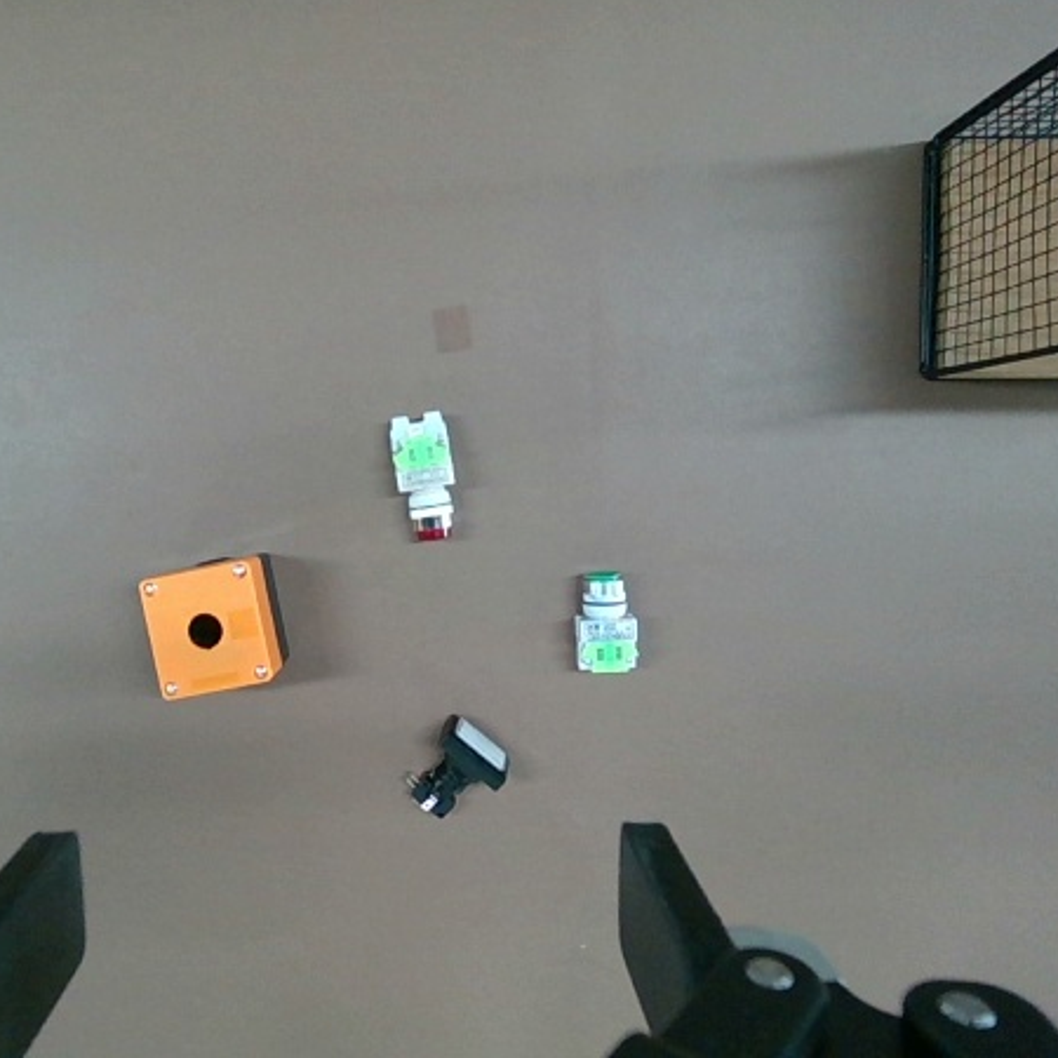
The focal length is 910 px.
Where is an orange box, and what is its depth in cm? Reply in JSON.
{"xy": [215, 628], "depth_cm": 56.6}
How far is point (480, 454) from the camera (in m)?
0.613
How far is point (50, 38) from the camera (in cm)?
61.0
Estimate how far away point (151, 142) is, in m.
0.611
